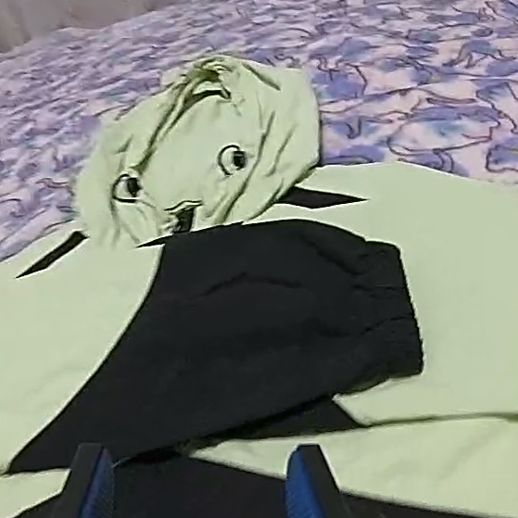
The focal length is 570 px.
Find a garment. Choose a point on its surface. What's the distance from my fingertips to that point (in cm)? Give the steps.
Where the fingertips would meet: pixel (203, 468), depth ~ 12.9 cm
Garment: pixel (162, 157), depth ~ 57.7 cm
Ahead = object depth - fingertip depth = 57.7 - 12.9 = 44.8 cm
Right of the fingertips ~ -3.9 cm
Down from the fingertips ~ -19.8 cm
Distance = sqrt(ahead**2 + right**2 + down**2) = sqrt(44.8**2 + (-3.9)**2 + (-19.8)**2) = 49.1 cm
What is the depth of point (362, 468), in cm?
27.0
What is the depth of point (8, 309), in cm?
46.6
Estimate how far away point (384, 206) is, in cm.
42.4
